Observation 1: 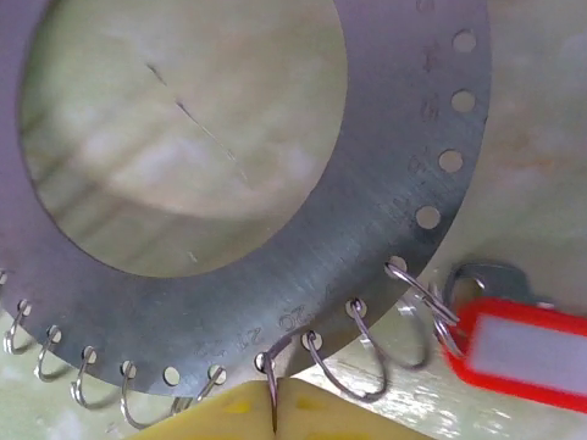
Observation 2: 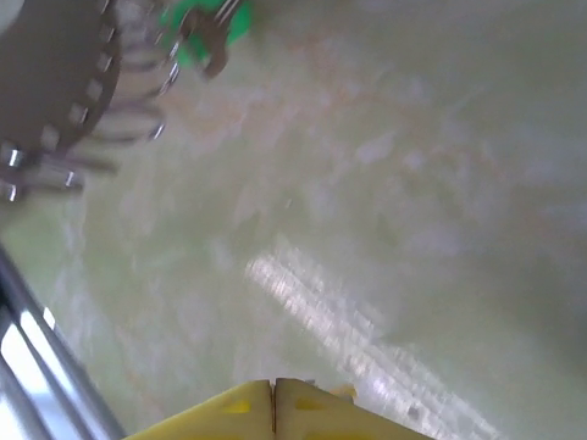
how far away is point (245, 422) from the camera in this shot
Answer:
0.074 meters
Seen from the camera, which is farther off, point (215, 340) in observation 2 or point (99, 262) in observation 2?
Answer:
point (99, 262) in observation 2
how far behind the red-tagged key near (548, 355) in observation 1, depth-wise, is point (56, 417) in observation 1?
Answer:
0.030 meters
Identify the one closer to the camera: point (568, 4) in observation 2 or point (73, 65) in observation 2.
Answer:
point (73, 65) in observation 2
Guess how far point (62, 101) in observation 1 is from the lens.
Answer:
0.130 meters
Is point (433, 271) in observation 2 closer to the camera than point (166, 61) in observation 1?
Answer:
no
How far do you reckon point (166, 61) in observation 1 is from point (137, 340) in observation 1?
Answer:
0.078 meters
